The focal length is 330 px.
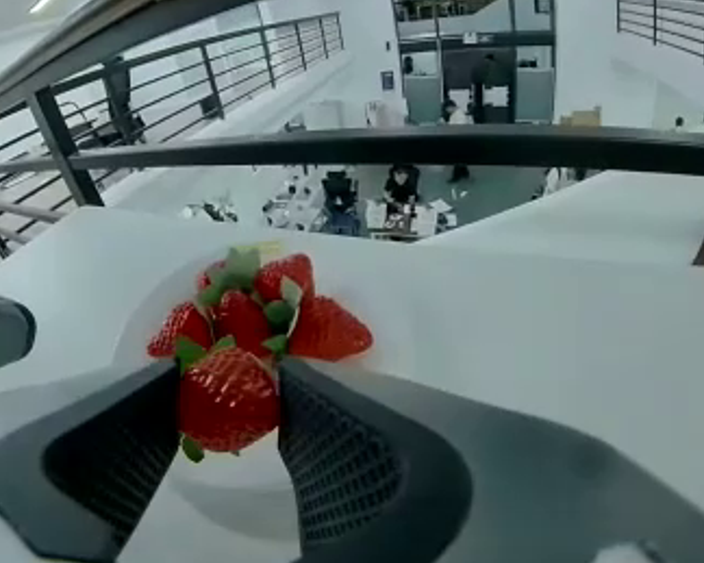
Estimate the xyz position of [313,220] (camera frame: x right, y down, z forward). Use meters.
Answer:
(-0.654, -1.081, 5.893)

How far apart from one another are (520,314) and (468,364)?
1.75 inches

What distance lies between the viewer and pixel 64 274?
23.2cm

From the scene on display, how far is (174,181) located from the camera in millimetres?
2549

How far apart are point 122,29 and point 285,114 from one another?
4.298 meters

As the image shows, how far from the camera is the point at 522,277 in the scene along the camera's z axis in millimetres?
202

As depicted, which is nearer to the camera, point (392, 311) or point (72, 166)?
point (392, 311)

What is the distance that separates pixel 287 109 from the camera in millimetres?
4071

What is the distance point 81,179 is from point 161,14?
0.478m

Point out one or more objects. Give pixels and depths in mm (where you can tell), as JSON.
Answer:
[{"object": "piled strawberries", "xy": [270, 311], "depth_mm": 152}, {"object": "plate", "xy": [233, 496]}]

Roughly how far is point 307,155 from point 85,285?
0.892 feet

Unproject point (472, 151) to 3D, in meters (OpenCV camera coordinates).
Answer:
(0.122, -0.118, 0.311)

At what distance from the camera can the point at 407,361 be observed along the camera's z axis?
0.526 ft

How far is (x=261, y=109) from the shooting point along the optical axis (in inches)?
137.10

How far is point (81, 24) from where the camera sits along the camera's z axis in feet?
0.795

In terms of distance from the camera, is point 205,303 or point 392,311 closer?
point 205,303

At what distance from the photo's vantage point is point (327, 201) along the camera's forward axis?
5.776 m

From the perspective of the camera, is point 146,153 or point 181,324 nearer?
point 181,324
